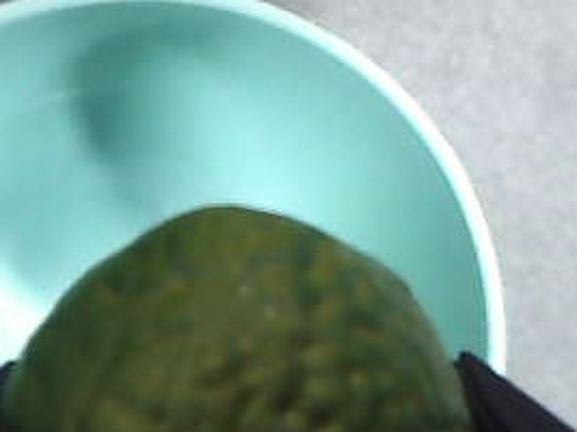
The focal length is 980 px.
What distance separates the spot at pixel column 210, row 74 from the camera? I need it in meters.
About 0.186 m
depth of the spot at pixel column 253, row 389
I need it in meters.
About 0.088 m
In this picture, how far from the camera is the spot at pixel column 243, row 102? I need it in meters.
About 0.189 m
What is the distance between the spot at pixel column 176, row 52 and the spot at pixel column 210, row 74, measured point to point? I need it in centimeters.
About 0.8 cm
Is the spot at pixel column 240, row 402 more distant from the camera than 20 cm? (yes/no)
No
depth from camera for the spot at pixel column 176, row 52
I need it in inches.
About 7.2 in
